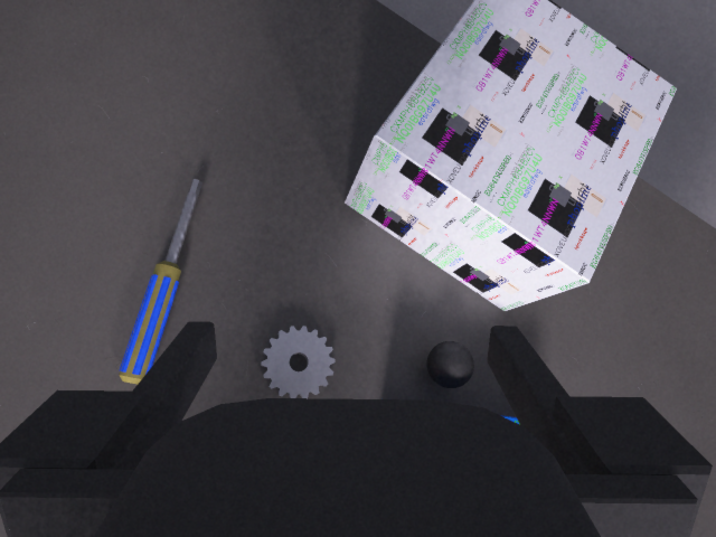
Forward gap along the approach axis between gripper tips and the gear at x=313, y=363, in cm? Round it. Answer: 12
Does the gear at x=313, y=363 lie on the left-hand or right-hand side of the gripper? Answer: left
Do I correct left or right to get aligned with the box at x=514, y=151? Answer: right
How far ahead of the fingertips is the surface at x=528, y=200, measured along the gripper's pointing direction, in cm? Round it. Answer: 11
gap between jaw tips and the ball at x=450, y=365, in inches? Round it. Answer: 6
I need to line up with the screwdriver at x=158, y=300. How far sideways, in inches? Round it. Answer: 4 to the left
